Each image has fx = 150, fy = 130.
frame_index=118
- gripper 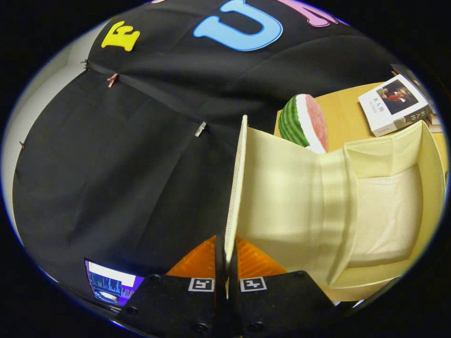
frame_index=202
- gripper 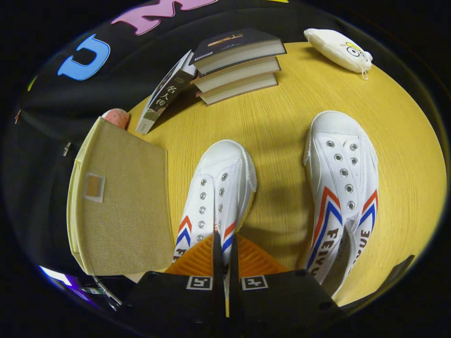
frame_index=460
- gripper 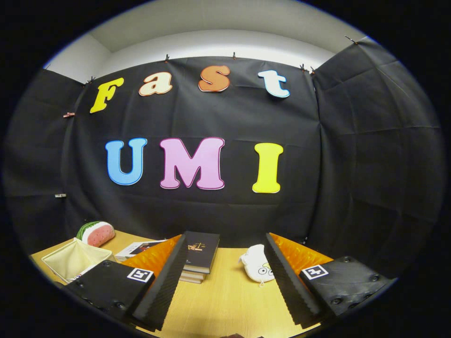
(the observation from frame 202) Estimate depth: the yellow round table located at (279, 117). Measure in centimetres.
23.2 centimetres
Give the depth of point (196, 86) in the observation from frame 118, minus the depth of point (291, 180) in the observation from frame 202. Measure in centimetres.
49.6 centimetres
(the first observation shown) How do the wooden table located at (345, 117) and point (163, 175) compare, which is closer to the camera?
The wooden table located at (345, 117)
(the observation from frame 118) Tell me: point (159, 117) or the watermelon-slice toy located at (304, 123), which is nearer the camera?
The watermelon-slice toy located at (304, 123)
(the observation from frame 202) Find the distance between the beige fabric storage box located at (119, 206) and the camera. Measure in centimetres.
17.2 centimetres
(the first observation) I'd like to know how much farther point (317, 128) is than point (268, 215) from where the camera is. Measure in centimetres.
19.4 centimetres
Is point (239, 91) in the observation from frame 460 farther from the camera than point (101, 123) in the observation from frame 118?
Yes
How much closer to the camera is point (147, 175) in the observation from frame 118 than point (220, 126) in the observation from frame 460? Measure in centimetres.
13.1 centimetres
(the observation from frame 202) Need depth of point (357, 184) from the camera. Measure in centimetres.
10.8 centimetres
